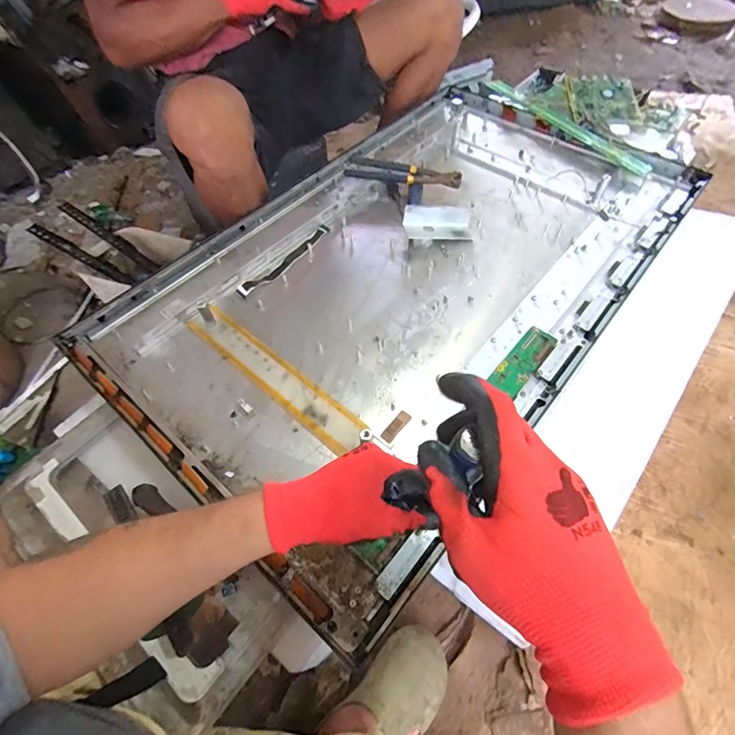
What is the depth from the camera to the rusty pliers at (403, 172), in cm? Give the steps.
Edges: (346, 165), (461, 182)
True span parallel to the image plane ≈ 22.8 cm
Span in the image = √((461 - 346)² + (182 - 165)²) = 116 px
Focal length ≈ 420 px
Distance from the camera = focal length × true span / span in the image = 420 × 22.8 / 116 = 82.6 cm
